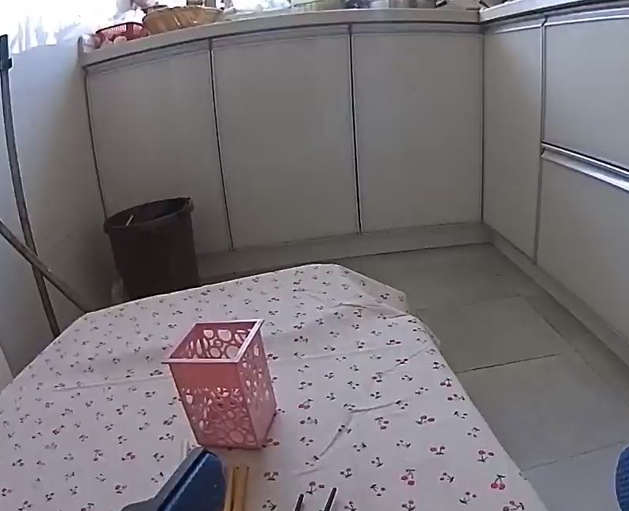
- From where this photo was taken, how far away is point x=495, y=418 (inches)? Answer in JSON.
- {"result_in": 30.8}
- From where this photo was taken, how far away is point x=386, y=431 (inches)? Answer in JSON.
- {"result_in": 17.1}
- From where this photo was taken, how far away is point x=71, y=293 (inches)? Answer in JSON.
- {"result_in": 34.5}
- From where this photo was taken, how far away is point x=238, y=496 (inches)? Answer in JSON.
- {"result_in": 14.8}
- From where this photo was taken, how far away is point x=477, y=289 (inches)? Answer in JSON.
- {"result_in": 50.3}
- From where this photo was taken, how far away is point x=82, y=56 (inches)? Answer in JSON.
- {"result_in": 50.1}
